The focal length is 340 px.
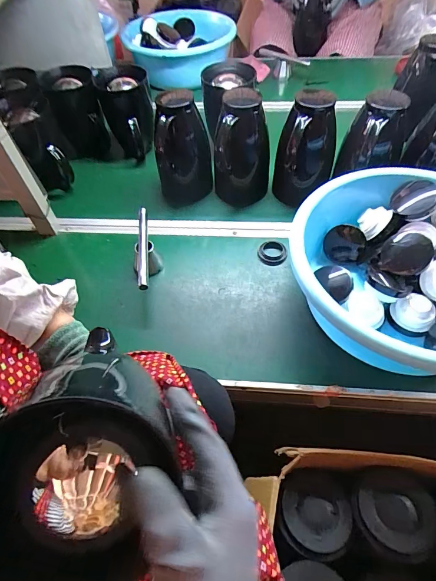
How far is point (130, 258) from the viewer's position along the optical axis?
697mm

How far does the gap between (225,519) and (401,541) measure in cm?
44.5

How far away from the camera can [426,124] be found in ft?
2.160

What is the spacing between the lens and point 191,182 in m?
0.824

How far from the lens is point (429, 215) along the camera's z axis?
1.950ft

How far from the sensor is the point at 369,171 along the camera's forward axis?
61.2 centimetres

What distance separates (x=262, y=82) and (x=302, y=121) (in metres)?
0.490

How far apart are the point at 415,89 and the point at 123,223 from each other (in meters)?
0.761

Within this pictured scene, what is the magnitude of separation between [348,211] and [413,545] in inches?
21.26

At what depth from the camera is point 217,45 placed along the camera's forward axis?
0.836m

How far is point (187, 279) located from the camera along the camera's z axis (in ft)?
2.212

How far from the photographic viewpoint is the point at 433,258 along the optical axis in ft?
1.886

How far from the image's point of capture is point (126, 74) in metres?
0.772

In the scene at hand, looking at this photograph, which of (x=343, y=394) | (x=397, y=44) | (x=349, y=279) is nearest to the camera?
(x=343, y=394)

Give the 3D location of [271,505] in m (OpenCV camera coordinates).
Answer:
(0.076, 0.305, 0.490)

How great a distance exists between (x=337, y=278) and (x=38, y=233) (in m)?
0.625

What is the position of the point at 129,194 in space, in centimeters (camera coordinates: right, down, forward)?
(-22.3, -24.0, 86.6)

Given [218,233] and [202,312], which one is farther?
[218,233]

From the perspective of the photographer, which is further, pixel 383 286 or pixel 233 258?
pixel 233 258

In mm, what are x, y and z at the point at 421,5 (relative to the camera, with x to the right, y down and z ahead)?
(632, -886, 1071)

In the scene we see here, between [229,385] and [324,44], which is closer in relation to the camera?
[229,385]

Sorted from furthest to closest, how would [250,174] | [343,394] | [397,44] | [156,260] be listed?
[397,44] > [250,174] > [156,260] > [343,394]

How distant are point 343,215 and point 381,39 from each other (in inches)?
33.94
